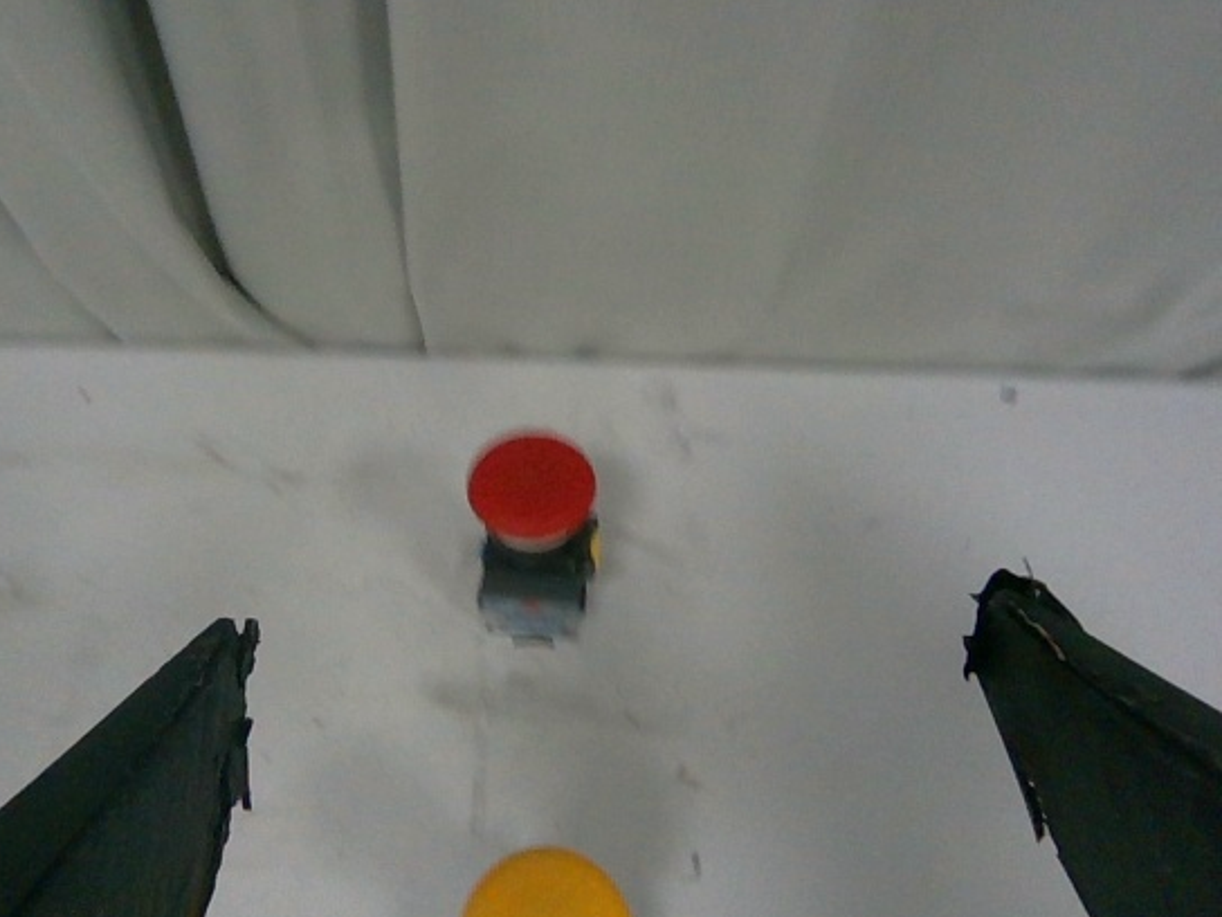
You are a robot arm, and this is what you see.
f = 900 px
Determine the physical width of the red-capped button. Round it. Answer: That'd be about 0.04 m.
